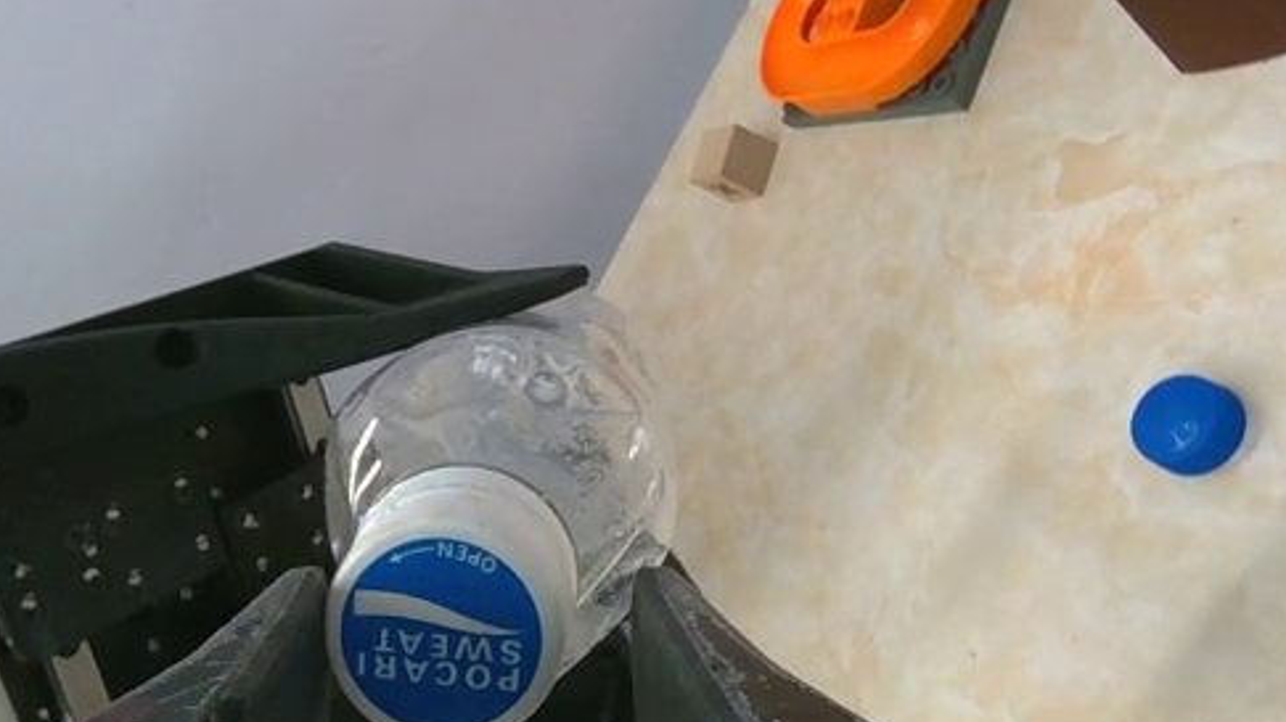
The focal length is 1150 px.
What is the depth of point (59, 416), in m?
0.214
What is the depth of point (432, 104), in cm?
73.9
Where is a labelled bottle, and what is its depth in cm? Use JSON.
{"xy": [501, 498], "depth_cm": 14.3}
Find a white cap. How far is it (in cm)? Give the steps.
Position in the image: (453, 577)
Endpoints: (334, 579), (568, 634)
Apparent size = sqrt((568 - 334)^2 + (634 - 579)^2) = 240 px
Physical size: about 2.8 cm
Depth = focal length * physical size / apparent size = 1150 * 2.8 / 240 = 13.4 cm
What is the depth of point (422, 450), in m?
0.175
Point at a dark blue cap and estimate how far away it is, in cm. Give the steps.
Position in the image: (1186, 427)
Endpoints: (1167, 467), (1210, 382)
Apparent size = sqrt((1210 - 1167)^2 + (467 - 382)^2) = 95 px
Physical size: about 2.8 cm
Depth = focal length * physical size / apparent size = 1150 * 2.8 / 95 = 33.9 cm
